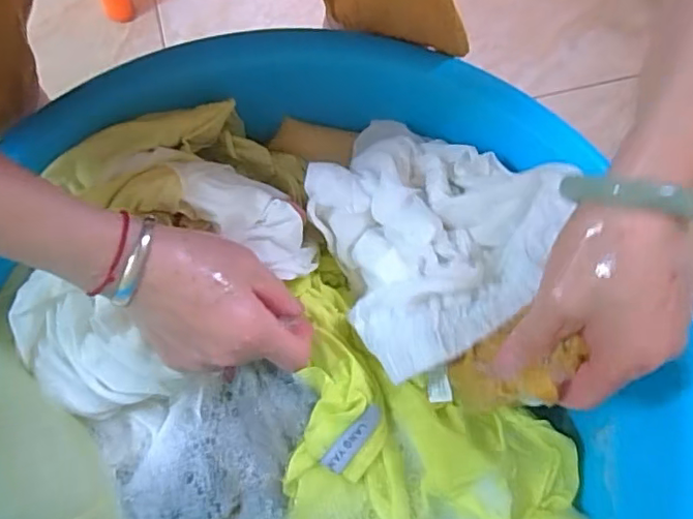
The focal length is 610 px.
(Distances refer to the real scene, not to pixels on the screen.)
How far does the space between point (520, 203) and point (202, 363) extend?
0.722 feet

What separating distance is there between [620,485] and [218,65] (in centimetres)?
40.0

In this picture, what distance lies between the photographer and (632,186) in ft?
0.910

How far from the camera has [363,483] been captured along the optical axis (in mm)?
410

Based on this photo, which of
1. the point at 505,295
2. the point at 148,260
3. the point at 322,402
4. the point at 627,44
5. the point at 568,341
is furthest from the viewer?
the point at 627,44

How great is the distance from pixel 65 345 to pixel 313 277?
0.169 m

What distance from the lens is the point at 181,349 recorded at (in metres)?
0.359

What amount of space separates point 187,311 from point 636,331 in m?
0.231

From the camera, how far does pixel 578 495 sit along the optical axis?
422mm

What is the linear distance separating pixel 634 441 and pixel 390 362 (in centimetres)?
16.1

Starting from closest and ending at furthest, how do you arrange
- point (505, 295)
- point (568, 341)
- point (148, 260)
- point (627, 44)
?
1. point (568, 341)
2. point (148, 260)
3. point (505, 295)
4. point (627, 44)

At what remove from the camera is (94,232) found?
1.052 ft

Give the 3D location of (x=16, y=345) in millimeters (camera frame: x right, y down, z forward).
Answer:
(-217, 57, 397)

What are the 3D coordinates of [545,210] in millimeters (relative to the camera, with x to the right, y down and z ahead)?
(121, -30, 369)

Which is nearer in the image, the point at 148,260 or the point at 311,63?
the point at 148,260

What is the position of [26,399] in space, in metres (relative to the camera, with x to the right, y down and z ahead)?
(-0.209, 0.092, 0.396)

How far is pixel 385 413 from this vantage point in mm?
411

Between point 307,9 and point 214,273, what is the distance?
0.426 metres

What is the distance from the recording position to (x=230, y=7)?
0.647 m

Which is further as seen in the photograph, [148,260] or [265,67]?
[265,67]

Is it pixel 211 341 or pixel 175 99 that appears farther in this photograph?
pixel 175 99

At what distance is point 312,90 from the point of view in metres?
0.468

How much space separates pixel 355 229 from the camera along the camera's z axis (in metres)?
0.419
